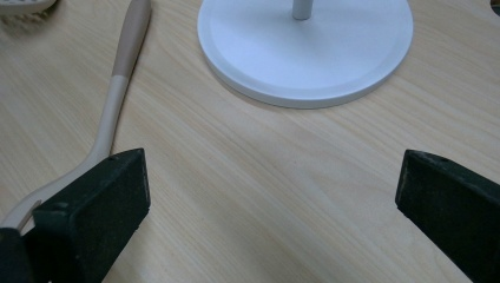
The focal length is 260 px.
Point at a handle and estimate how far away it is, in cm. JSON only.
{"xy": [136, 21], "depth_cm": 25.9}
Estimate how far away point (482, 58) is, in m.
0.232
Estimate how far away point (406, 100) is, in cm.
21.8
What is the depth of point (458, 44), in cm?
24.1
